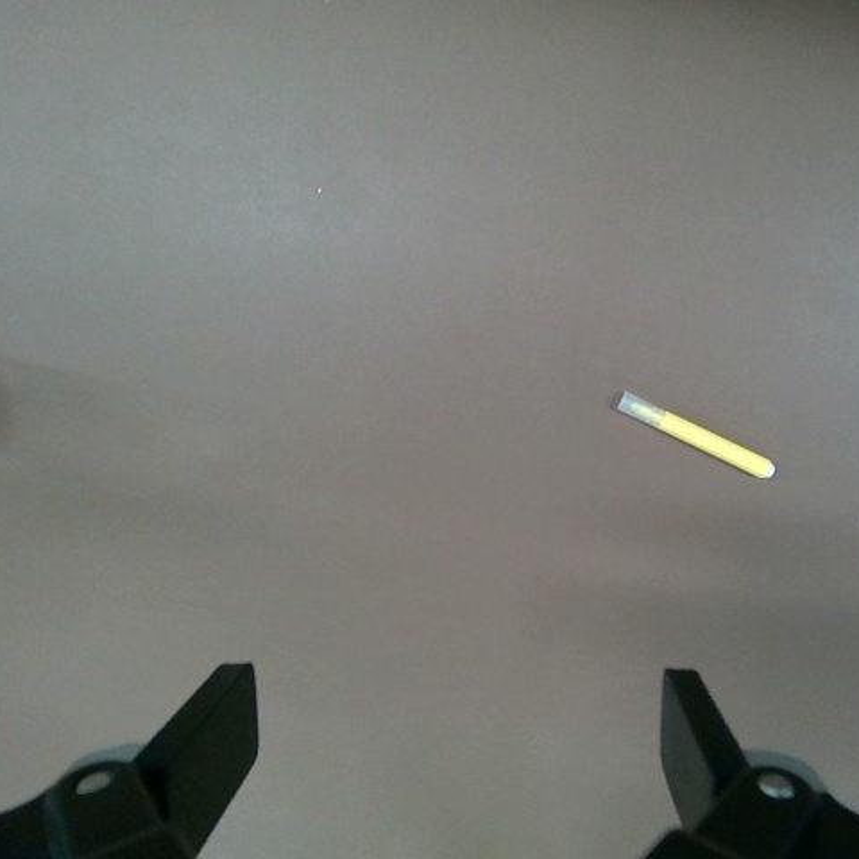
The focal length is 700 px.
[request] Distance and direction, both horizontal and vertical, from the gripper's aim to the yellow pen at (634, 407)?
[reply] 109 mm right, 35 mm up
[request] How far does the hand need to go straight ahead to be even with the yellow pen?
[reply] roughly 380 mm
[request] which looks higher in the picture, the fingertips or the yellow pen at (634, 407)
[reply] the yellow pen at (634, 407)
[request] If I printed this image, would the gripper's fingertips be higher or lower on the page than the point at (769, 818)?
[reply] higher
